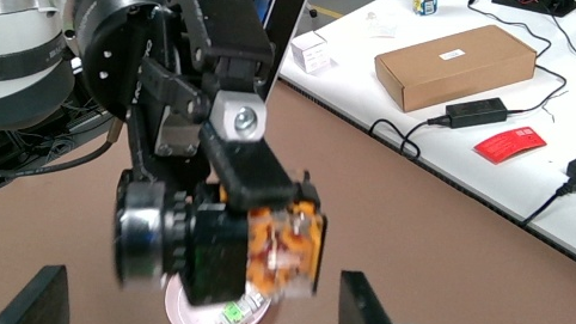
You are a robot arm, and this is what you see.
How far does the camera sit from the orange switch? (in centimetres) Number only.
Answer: 19.3
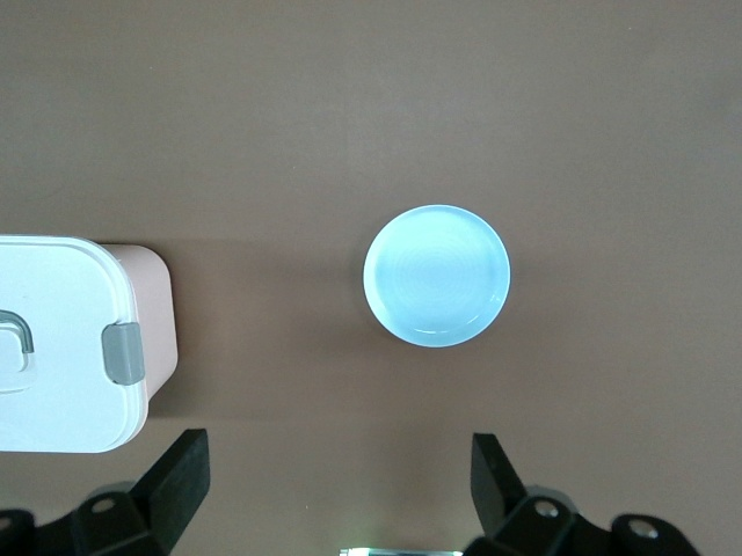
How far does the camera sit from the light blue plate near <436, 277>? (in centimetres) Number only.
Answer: 58.3
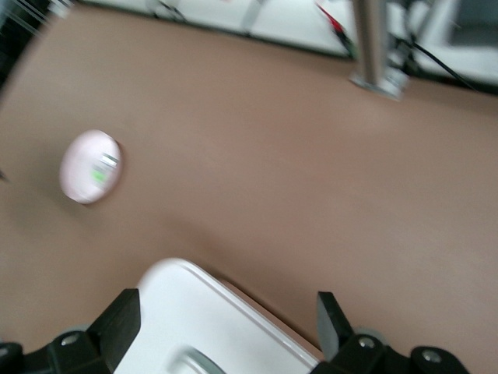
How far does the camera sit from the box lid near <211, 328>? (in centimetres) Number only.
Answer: 38.1
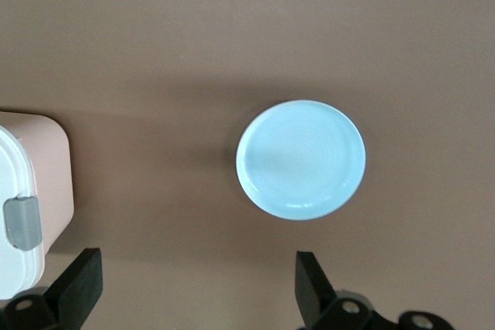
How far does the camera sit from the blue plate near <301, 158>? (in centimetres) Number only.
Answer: 49.2
